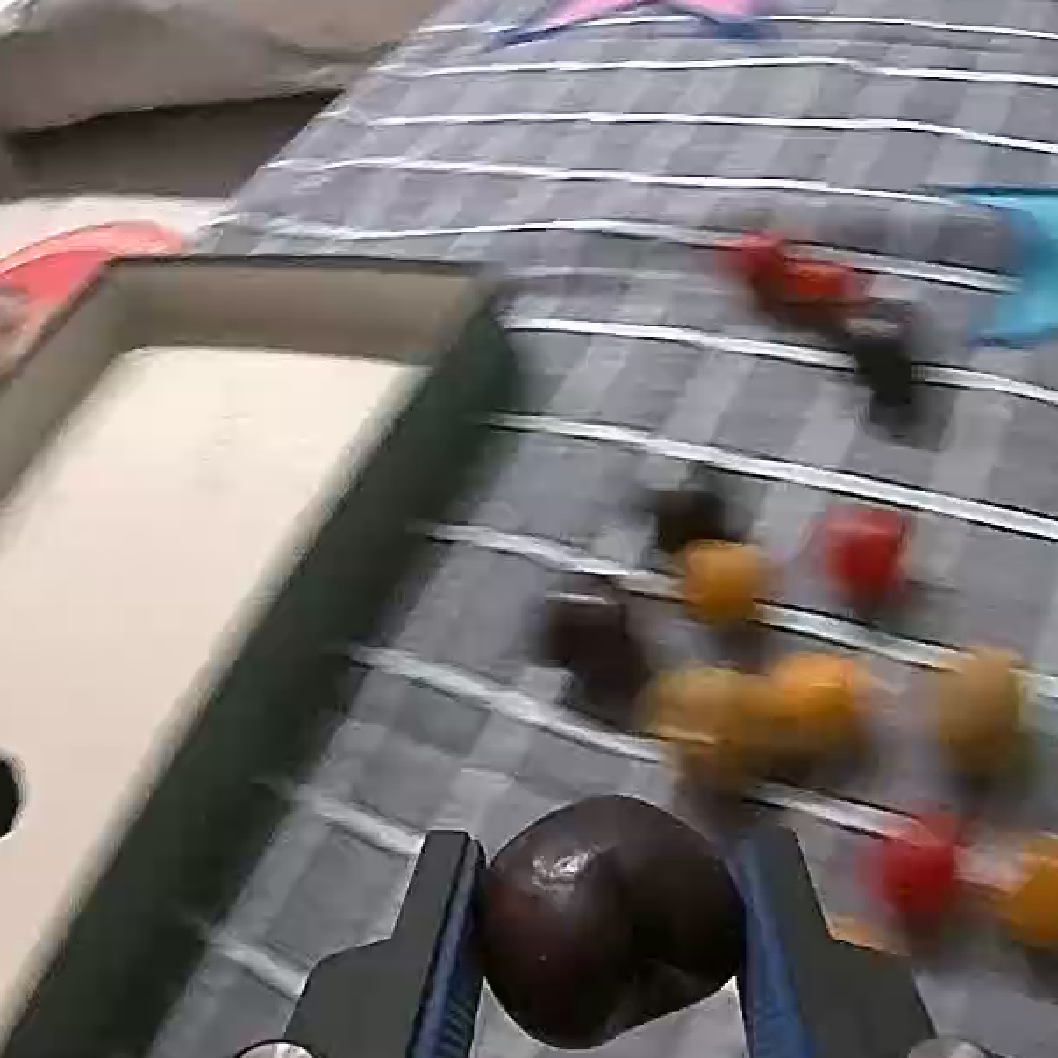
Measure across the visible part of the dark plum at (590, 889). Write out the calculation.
Physical span: about 2.5 cm
Opposite edges: (555, 810), (650, 1020)
Apparent span = sqrt((650 - 555)^2 + (1020 - 810)^2) = 230 px
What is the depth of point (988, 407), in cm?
27.3
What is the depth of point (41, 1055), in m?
0.22
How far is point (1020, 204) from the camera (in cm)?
30.7
